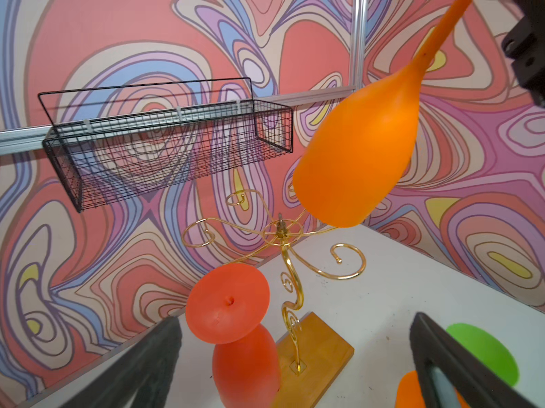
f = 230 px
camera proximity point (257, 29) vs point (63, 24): point (63, 24)
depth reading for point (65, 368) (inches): 21.1
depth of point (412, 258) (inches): 27.0
